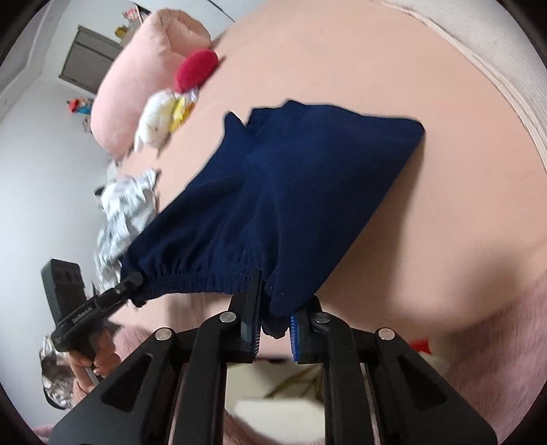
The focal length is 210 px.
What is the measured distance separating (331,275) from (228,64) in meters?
0.60

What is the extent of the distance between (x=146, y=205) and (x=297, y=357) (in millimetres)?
472

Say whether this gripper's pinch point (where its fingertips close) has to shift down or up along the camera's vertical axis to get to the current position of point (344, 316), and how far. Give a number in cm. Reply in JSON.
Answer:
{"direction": "down", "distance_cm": 2.8}

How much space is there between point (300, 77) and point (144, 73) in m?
0.81

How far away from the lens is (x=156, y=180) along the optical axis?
47.7cm

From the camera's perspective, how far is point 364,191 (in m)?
0.12

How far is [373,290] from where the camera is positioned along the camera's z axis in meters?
0.13

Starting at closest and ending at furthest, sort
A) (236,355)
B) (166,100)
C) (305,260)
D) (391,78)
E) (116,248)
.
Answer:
(236,355), (305,260), (391,78), (116,248), (166,100)

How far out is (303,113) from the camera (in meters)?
0.19

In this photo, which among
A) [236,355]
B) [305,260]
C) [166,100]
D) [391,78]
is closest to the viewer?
[236,355]

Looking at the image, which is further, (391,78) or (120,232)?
(120,232)

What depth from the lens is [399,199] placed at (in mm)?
135

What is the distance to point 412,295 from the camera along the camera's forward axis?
0.11 m

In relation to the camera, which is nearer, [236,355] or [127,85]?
[236,355]

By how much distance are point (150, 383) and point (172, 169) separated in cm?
45.5

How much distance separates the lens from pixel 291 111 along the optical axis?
0.673 ft

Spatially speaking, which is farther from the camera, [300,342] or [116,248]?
[116,248]

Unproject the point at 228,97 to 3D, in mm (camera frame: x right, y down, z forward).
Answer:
(-89, -261, 362)

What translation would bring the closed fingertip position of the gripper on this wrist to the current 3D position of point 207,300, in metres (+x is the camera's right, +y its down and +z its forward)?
(-0.080, 0.052, 0.105)

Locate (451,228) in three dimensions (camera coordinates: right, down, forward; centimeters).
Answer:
(12.2, 0.1, 10.5)

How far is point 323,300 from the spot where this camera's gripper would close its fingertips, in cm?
4.9

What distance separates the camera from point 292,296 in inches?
3.80

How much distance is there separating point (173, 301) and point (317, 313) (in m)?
0.28

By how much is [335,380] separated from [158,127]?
724mm

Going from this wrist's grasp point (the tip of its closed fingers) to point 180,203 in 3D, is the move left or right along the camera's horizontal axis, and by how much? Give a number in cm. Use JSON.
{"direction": "left", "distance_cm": 9.7}

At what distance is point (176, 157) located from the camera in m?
0.43

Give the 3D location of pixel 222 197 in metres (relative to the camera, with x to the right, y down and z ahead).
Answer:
(-0.050, -0.030, 0.206)
